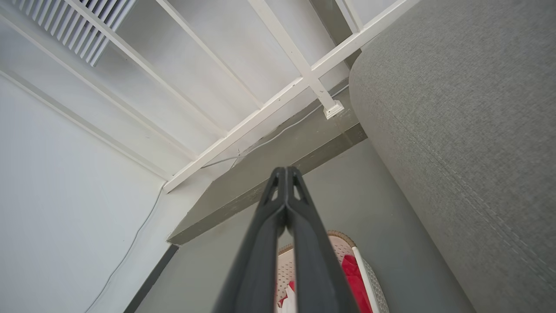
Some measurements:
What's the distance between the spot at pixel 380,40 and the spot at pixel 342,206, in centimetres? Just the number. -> 42.7
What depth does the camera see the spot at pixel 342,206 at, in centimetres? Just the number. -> 61.5
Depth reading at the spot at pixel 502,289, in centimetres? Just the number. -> 14.5
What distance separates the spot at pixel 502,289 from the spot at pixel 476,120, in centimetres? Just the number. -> 13.2
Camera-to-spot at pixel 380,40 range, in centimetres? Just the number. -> 37.2
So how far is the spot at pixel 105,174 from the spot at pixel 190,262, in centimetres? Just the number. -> 53.5
